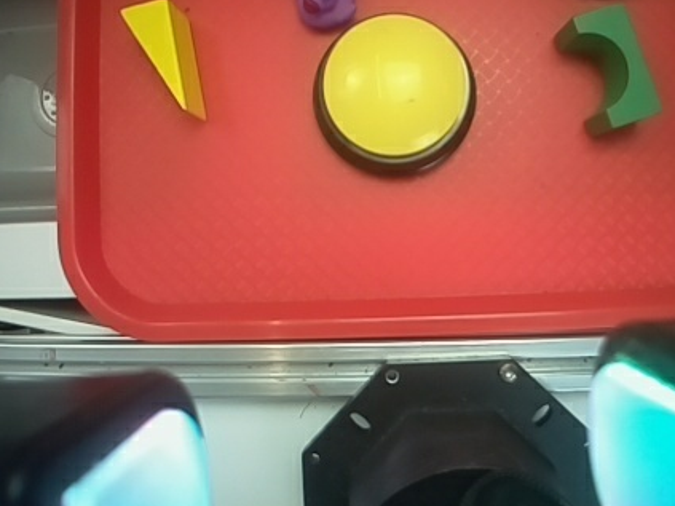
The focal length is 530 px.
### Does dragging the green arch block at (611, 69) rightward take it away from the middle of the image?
Yes.

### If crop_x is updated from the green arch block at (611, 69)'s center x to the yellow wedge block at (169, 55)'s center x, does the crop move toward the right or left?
Left.

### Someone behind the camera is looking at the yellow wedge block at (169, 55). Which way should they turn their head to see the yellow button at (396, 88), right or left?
Right.

